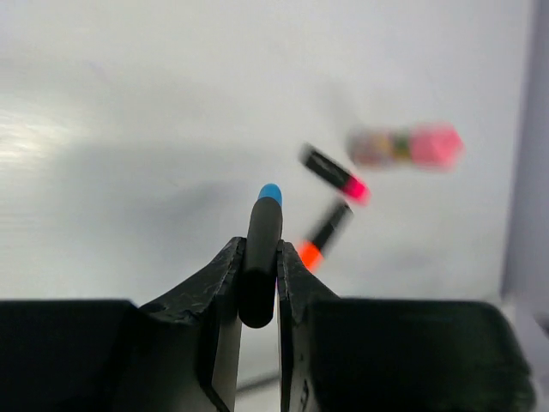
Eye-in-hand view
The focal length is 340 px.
Give me the range from the camera to the surface at (36, 206). (in mm) -> Roughly 274 mm
Give me the range from the camera to the blue cap at (270, 192). (in mm) -> Roughly 171 mm
Give me the range from the camera to the surface at (398, 42). (in mm) -> Roughly 458 mm
Give me the range from the camera to the surface at (399, 18). (in mm) -> Roughly 454 mm
